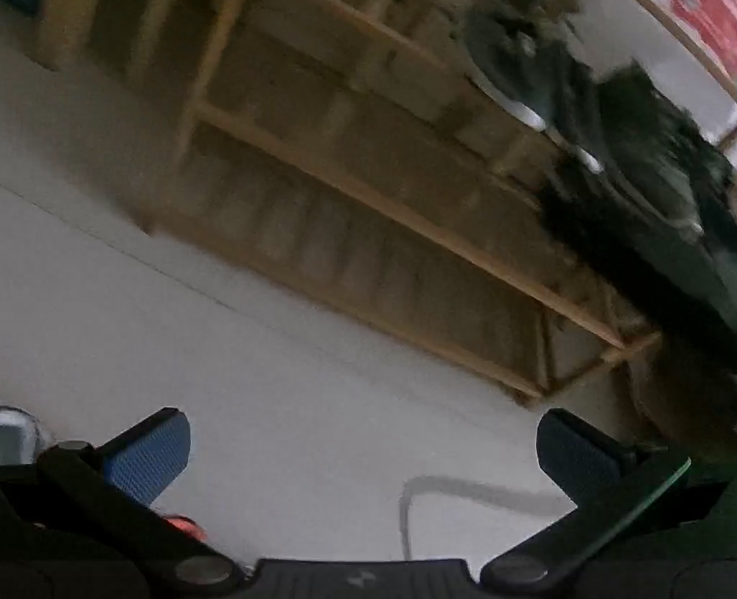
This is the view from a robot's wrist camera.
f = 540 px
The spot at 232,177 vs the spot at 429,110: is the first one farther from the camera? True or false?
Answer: False.
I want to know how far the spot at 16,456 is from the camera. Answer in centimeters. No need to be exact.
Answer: About 39 cm.
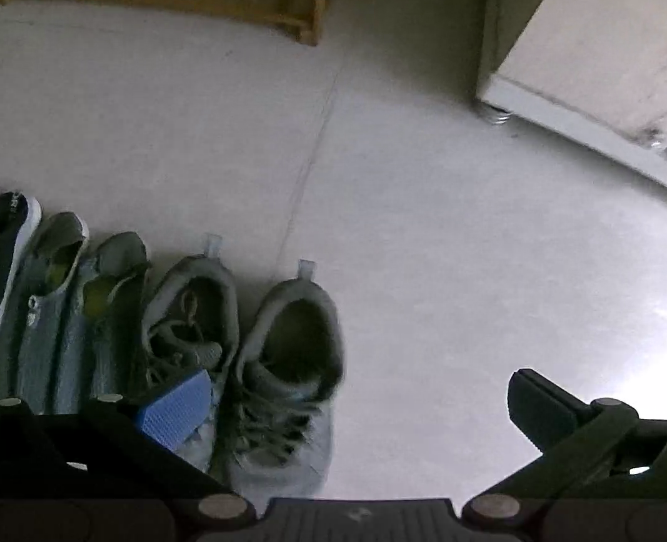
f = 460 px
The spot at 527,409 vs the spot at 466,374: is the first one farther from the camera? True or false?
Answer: False.
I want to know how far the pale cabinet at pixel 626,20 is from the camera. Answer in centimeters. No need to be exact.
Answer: About 42 cm.
